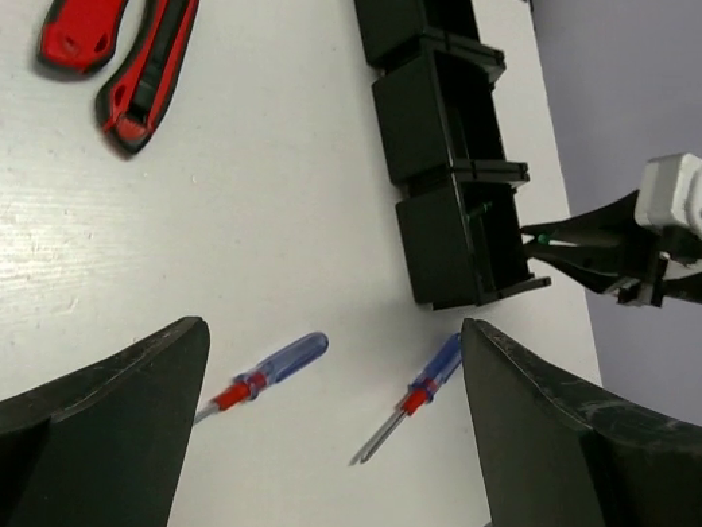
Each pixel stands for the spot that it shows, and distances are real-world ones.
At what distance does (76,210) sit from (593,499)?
0.327 m

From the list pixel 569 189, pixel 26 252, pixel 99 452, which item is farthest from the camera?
pixel 569 189

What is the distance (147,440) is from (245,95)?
0.357m

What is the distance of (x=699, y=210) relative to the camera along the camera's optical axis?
11.75 inches

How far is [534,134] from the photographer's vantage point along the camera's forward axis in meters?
0.755

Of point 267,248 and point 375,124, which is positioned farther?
point 375,124

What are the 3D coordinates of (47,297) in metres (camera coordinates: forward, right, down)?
(0.301, -0.174, 0.019)

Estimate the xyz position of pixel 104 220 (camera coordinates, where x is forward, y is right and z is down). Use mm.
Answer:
(330, -154, -27)

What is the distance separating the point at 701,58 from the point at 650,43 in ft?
0.242

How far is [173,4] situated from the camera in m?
0.366

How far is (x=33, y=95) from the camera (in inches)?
12.34

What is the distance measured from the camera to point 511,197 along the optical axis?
59.3 cm

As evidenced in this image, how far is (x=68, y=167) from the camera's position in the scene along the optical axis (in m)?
0.320

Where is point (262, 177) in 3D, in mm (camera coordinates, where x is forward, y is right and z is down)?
(418, -70, -68)

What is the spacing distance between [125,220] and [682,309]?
754 mm

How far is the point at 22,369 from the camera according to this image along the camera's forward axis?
28.6cm

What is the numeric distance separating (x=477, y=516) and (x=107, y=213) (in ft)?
1.467

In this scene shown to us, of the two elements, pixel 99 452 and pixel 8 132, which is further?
pixel 8 132

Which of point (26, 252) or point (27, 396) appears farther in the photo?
point (26, 252)

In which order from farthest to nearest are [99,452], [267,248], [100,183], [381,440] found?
[381,440]
[267,248]
[100,183]
[99,452]

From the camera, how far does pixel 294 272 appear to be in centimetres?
42.4

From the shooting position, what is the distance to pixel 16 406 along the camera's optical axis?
8.4 cm

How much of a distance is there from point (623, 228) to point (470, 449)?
285 mm
